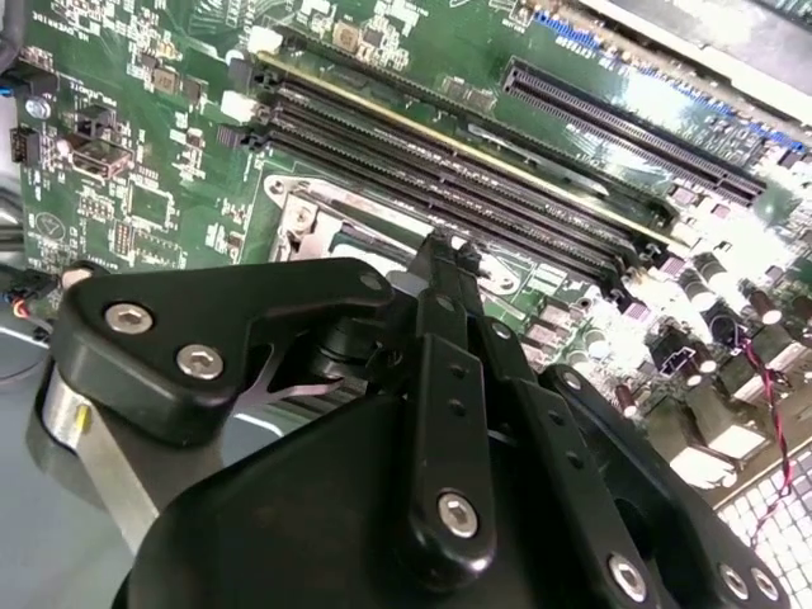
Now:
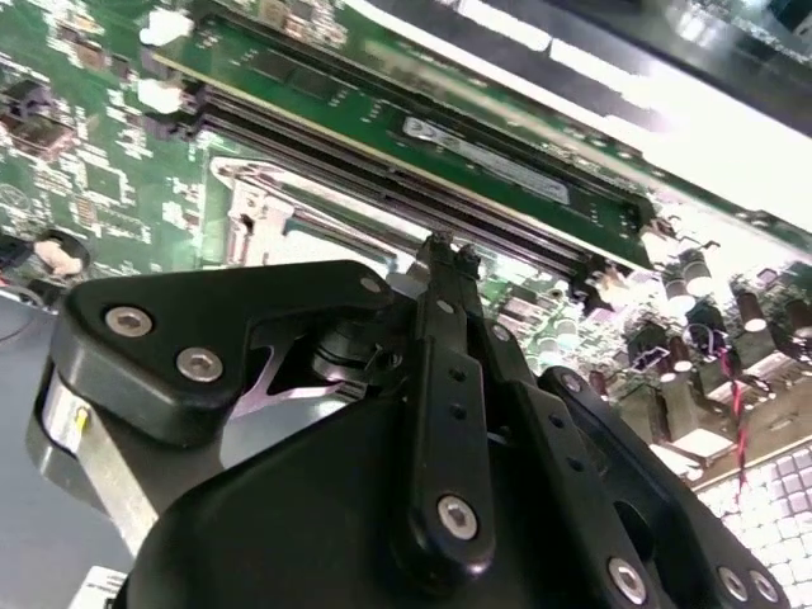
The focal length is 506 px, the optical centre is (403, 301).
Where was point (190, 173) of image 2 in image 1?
[241, 192]
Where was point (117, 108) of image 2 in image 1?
[180, 130]
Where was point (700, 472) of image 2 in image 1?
[735, 476]
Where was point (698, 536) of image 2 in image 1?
on the gripper
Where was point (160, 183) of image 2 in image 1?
[208, 204]
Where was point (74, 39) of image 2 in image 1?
[152, 66]
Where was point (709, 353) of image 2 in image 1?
[735, 345]
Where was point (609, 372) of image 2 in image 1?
[635, 385]
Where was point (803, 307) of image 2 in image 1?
[808, 302]
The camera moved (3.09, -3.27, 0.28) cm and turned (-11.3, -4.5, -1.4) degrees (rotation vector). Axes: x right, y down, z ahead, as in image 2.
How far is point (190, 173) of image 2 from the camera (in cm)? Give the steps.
Match in image 1: (241, 192)
Lens distortion: small
Without the rotation = (241, 192) rotated by (11.3, 4.5, 1.4) degrees = (279, 81)
Parallax in y = 81 - 173 = -92 px
Pixels from centre = 81 - 301 = -220 px
Depth = (focal length * move down - pixels from centre * move ahead) / parallax = (506 * (-3.27) - (-220) * 0.28) / (-92) = (-1654.62 - (-61.6)) / (-92) = -1593.02 / (-92) = 17.3 cm
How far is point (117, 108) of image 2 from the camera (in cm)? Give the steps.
Match in image 1: (180, 130)
Lens distortion: small
Without the rotation = (180, 130) rotated by (11.3, 4.5, 1.4) degrees = (214, 12)
Parallax in x = 214 - 117 = 97 px
Pixels from centre = 214 - 403 = -189 px
Depth = (focal length * move right - pixels from centre * move ahead) / parallax = (506 * 3.09 - (-189) * 0.28) / 97 = (1563.54 - (-52.92)) / 97 = 1616.46 / 97 = 16.7 cm
